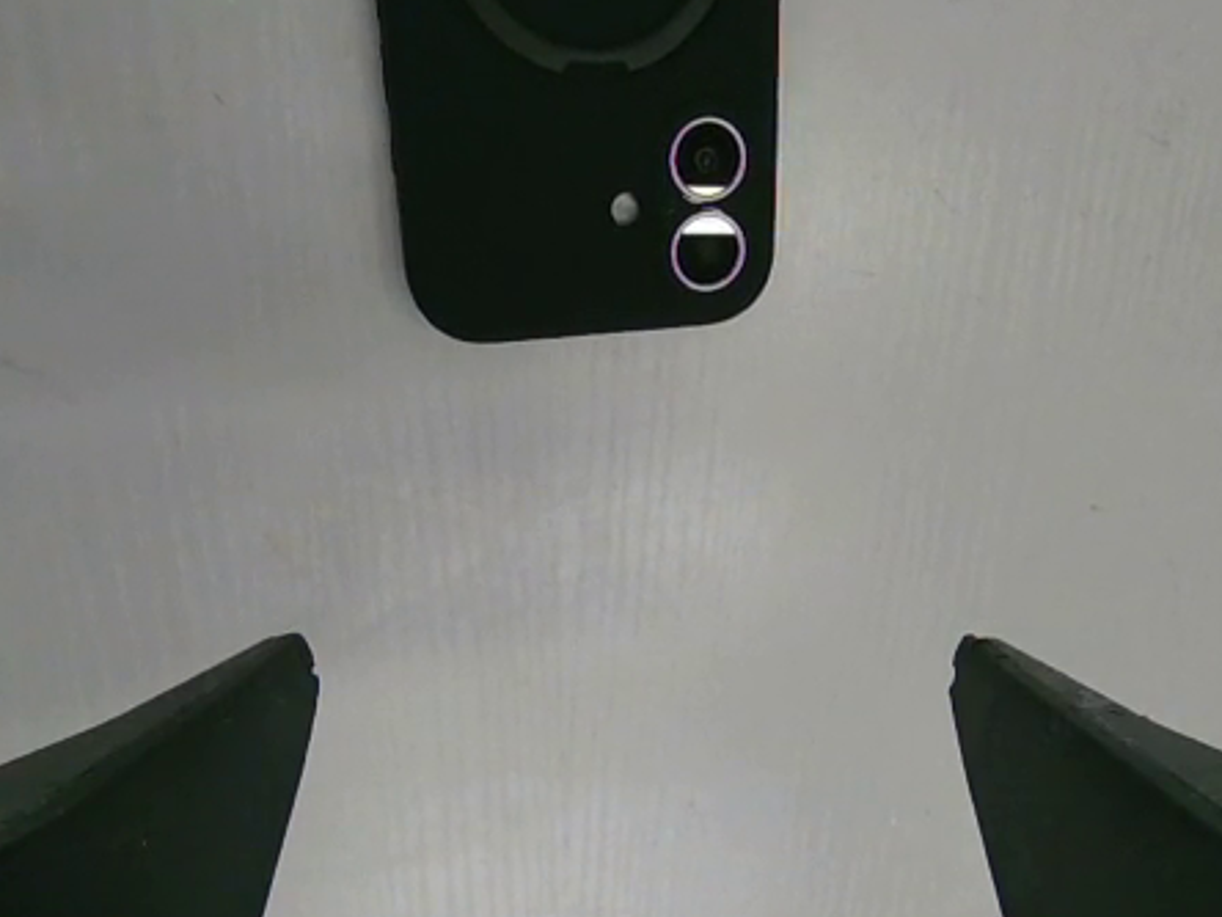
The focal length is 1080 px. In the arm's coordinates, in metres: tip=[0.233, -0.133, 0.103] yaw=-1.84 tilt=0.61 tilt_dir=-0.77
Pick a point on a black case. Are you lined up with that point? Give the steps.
Black case: pixel (565, 20)
Spot straight below the gripper: (500, 473)
Offset right in the picture ≈ 0.014 m
Offset up in the picture ≈ 0.088 m
Picture right, in the arm's axes = (cos(yaw), sin(yaw)) = (cos(-1.84), sin(-1.84)) = (-0.266, -0.964)
Picture up, in the arm's axes = (-sin(yaw), cos(yaw)) = (0.964, -0.266)
Move = offset right × picture right + offset up × picture up = 0.014 × (-0.266, -0.964) + 0.088 × (0.964, -0.266) = (0.081, -0.037) m
Target = tip + move = (0.233, -0.133) + (0.081, -0.037) = (0.314, -0.170) m
Distance to move = √(0.081² + (-0.037)²) = 0.089 m
Lined up (within 0.02 m)? 0.089 ≥ 0.02, so no
